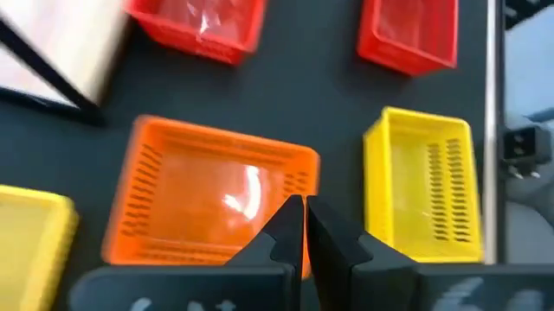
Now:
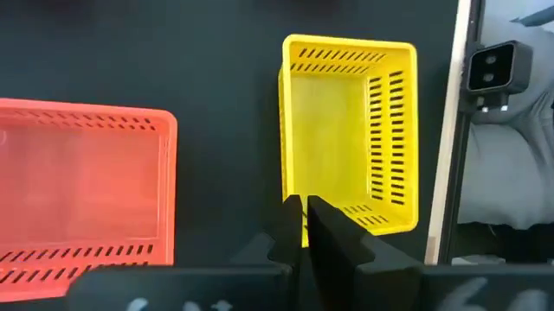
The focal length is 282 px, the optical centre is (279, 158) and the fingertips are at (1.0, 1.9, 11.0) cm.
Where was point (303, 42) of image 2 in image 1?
[394, 113]
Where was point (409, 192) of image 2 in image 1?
[473, 231]
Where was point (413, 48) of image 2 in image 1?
[466, 124]
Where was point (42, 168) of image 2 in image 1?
[203, 185]
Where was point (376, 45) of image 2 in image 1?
[439, 119]
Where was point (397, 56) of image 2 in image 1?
[453, 128]
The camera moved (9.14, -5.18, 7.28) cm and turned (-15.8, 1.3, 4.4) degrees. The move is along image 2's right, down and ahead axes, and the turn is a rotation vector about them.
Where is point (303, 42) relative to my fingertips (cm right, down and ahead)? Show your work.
Same point in image 1: (394, 113)
Lens distortion: small
Corrected for the turn = (394, 113) rotated by (15.8, -1.3, -4.4) degrees = (390, 19)
Shift in x = 390 - 303 = 87 px
Pixels from centre = 390 - 279 = 111 px
Depth = (focal length * move right - pixels from centre * move ahead) / shift = (282 * 9.14 - 111 * 7.28) / 87 = (2577.48 - 808.08) / 87 = 1769.4 / 87 = 20.3 cm
Right of the camera = (x - centre x) * depth / focal length = (303 - 279) * 20.3 / 282 = 1.7 cm
Down from the camera = (y - centre y) * depth / focal length = (42 - 158) * 20.3 / 282 = -8.4 cm
Offset = (right, down, depth) - fingertips = (1.7, -8.4, 20.3) - (1.0, 1.9, 11.0) = (0.7, -10.3, 9.3) cm
Between the fingers? no
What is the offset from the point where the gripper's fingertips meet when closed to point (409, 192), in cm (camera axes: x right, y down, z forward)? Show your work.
Same point in image 1: (473, 231)
Lens distortion: small
Corrected for the turn = (473, 231) rotated by (15.8, -1.3, -4.4) degrees = (461, 137)
Shift in y = 137 - 192 = -55 px
Pixels from centre = 137 - 158 = -21 px
Depth = (focal length * move down - pixels from centre * move ahead) / shift = (282 * (-5.18) - (-21) * 7.28) / (-55) = (-1460.76 - (-152.88)) / (-55) = -1307.88 / (-55) = 23.8 cm
Right of the camera = (x - centre x) * depth / focal length = (409 - 279) * 23.8 / 282 = 11.0 cm
Down from the camera = (y - centre y) * depth / focal length = (192 - 158) * 23.8 / 282 = 2.9 cm
Offset = (right, down, depth) - fingertips = (11.0, 2.9, 23.8) - (1.0, 1.9, 11.0) = (10.0, 1.0, 12.8) cm
Between the fingers? no
